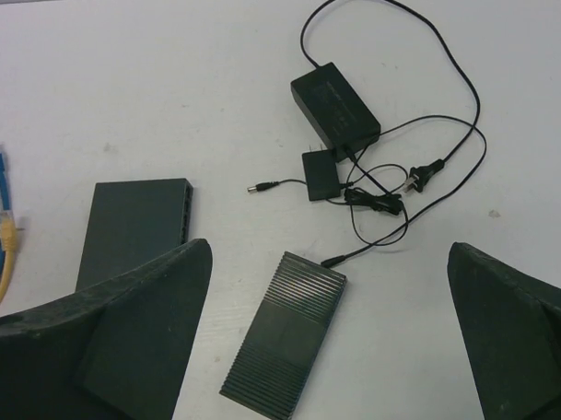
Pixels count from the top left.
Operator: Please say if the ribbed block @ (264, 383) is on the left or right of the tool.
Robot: To center on the ribbed block @ (264, 383), the arm must translate left.
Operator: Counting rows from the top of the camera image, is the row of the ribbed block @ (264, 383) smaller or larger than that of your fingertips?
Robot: The row number is larger for the ribbed block @ (264, 383).
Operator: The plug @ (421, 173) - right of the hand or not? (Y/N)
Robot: Y
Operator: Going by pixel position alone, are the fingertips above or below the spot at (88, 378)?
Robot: In the shot, the fingertips are above the spot at (88, 378).
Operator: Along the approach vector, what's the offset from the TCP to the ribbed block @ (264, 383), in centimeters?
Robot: Projected onto the approach axis, the distance from the fingertips to the ribbed block @ (264, 383) comes to 1.9 centimeters.
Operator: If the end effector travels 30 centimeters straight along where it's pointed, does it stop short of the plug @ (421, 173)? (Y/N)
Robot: N
